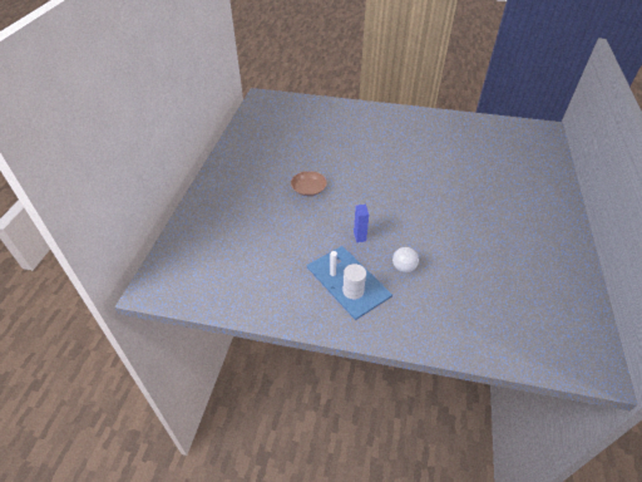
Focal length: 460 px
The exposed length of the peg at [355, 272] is 6.2 centimeters.
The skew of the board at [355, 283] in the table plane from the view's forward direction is 36°.
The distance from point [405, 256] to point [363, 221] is 12.8 centimeters.
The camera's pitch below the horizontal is 47°.
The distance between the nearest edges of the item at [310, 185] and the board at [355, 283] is 18.5 centimeters.
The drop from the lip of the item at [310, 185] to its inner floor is 1.6 centimeters.
